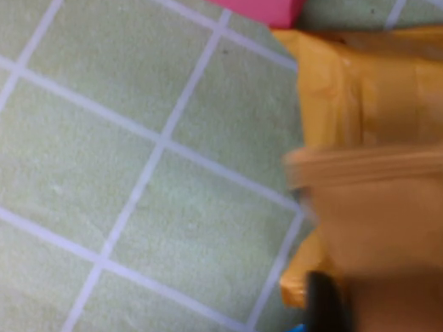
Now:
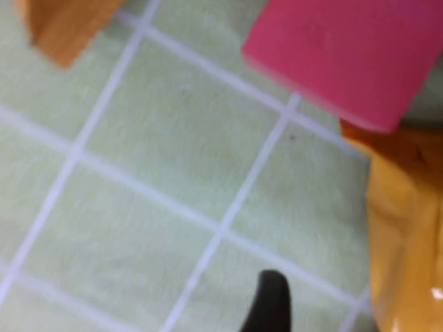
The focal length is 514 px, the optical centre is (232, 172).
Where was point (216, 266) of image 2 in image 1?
[159, 177]
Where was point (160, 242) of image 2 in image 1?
[102, 154]
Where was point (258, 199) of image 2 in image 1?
[196, 109]
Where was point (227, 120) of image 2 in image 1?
[163, 37]
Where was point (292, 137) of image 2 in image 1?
[225, 51]
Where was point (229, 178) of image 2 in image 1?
[167, 90]
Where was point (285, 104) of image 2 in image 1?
[216, 21]
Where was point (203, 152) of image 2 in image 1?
[142, 67]
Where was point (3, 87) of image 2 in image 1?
out of view
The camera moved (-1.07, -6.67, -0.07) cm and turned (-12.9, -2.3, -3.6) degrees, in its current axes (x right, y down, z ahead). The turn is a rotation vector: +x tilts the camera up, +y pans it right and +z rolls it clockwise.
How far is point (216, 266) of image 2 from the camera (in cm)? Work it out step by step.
Match in image 1: (159, 177)
Lens distortion: small
Corrected for the turn = (159, 177) rotated by (12.9, 2.3, 3.6) degrees = (182, 56)
Shift in y = 56 − 266 = -210 px
Pixels from centre = 56 − 172 = -116 px
Depth = (focal length × move down − pixels from centre × move ahead) / shift = (514 × (-6.67) − (-116) × (-0.07)) / (-210) = (-3428.38 − 8.12) / (-210) = -3436.5 / (-210) = 16.4 cm
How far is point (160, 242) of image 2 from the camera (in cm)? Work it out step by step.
Match in image 1: (102, 154)
Lens distortion: small
Corrected for the turn = (102, 154) rotated by (12.9, 2.3, 3.6) degrees = (125, 28)
Shift in y = 28 − 242 = -214 px
Pixels from centre = 28 − 172 = -144 px
Depth = (focal length × move down − pixels from centre × move ahead) / shift = (514 × (-6.67) − (-144) × (-0.07)) / (-214) = (-3428.38 − 10.08) / (-214) = -3438.46 / (-214) = 16.1 cm
